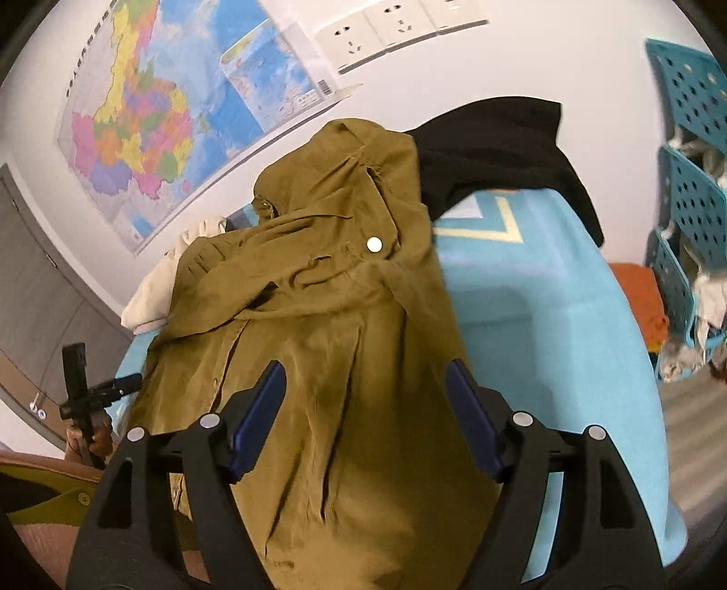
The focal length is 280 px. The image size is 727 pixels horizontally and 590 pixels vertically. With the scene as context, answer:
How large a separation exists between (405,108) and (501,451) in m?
0.473

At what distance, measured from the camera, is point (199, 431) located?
2.61 inches

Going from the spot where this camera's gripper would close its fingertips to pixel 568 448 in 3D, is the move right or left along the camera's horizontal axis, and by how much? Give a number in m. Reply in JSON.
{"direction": "right", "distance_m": 0.063}

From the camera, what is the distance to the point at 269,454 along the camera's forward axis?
0.172 metres

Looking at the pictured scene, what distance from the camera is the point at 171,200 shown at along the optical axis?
2.030 ft

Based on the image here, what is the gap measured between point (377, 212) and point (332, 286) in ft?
0.255

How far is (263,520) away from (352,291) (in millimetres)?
191

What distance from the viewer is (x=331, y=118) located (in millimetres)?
413

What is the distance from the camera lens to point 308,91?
36.9 centimetres

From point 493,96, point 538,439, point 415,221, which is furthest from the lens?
point 493,96

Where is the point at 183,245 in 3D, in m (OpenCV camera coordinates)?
(-0.399, -0.117, 0.532)

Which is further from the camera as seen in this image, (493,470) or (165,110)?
(165,110)

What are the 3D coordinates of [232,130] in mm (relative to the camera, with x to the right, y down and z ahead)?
(-256, -331, 443)

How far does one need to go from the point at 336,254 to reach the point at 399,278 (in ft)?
0.258

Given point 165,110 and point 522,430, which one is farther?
point 165,110

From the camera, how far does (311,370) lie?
0.662ft

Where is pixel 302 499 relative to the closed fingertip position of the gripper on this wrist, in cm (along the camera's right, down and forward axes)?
(-3.8, 9.3, 1.4)

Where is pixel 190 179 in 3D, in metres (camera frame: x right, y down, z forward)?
(-0.423, -0.291, 0.555)

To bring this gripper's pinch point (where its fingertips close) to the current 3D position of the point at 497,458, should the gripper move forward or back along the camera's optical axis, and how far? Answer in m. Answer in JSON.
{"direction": "back", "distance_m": 0.068}

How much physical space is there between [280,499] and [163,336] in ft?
1.077

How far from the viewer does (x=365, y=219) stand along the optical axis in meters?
0.253

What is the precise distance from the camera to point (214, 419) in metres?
0.073

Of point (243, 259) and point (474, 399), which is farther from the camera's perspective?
point (243, 259)

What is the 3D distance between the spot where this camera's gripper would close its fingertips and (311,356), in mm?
93

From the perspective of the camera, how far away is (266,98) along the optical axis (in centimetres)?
38.2

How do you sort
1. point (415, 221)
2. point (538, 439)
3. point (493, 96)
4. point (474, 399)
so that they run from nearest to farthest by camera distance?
point (538, 439), point (474, 399), point (415, 221), point (493, 96)
